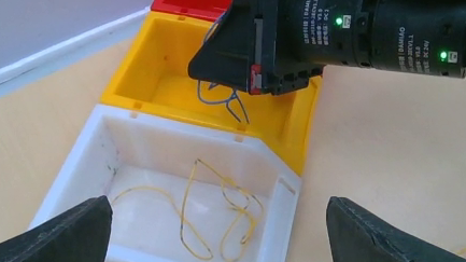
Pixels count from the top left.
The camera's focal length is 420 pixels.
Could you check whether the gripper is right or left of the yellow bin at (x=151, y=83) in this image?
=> right
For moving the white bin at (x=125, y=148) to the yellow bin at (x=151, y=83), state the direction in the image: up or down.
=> up
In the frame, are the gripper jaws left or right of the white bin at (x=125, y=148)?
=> right
